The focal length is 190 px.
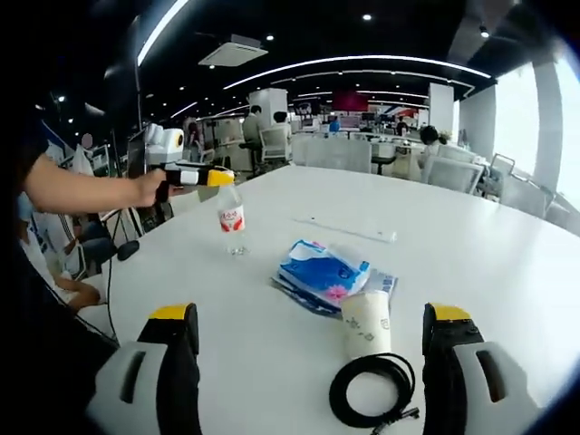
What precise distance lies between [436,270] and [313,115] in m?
3.794

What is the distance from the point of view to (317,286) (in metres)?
0.299

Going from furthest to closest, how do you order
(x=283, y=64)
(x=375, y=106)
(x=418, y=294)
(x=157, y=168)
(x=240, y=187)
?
(x=375, y=106)
(x=283, y=64)
(x=240, y=187)
(x=418, y=294)
(x=157, y=168)

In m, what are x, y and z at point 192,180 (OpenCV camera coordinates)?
(-0.191, -0.068, 0.282)

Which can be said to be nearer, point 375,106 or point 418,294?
point 418,294

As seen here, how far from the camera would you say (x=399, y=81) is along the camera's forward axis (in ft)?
12.629

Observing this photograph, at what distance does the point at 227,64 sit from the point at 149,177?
400.7 centimetres

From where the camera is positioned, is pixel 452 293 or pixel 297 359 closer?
pixel 297 359

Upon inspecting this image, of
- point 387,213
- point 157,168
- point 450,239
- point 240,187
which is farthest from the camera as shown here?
point 240,187

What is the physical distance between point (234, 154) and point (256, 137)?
1206 mm

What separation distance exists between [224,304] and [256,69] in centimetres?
512.0

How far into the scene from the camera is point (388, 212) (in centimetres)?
58.6

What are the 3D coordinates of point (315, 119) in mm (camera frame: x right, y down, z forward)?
(222, -1968, 3346)

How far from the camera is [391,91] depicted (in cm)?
430.5

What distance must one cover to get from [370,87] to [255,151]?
404.2 cm

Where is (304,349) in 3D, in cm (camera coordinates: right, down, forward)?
(0.1, 18.4, 23.0)

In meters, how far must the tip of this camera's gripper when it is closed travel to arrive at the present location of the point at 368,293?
0.121

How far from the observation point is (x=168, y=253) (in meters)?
0.436

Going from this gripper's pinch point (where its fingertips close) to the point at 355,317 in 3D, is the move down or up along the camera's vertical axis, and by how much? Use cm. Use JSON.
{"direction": "down", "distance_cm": 6.4}

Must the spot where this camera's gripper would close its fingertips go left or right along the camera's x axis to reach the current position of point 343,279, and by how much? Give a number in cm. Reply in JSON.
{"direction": "right", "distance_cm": 5.0}

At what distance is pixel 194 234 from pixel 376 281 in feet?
1.700

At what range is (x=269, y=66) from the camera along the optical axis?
134.48 inches

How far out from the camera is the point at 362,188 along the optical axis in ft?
2.615

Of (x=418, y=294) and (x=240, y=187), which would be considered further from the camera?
(x=240, y=187)

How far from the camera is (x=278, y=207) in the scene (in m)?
0.658

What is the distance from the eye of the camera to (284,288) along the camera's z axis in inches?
13.07

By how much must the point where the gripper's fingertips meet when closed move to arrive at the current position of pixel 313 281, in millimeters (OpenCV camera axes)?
(3, 45, 178)
